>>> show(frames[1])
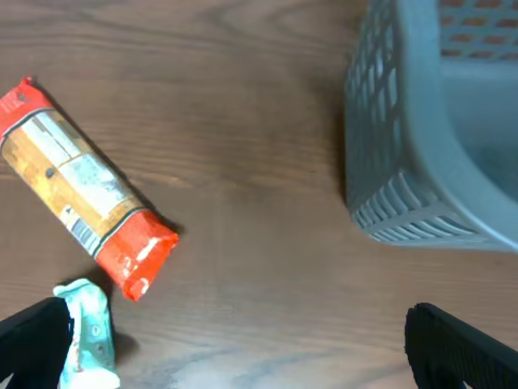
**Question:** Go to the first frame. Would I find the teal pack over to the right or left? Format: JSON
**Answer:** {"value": "left"}

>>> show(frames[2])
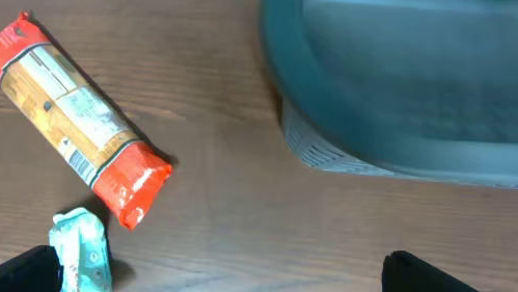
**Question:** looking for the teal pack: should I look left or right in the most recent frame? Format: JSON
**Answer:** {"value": "left"}

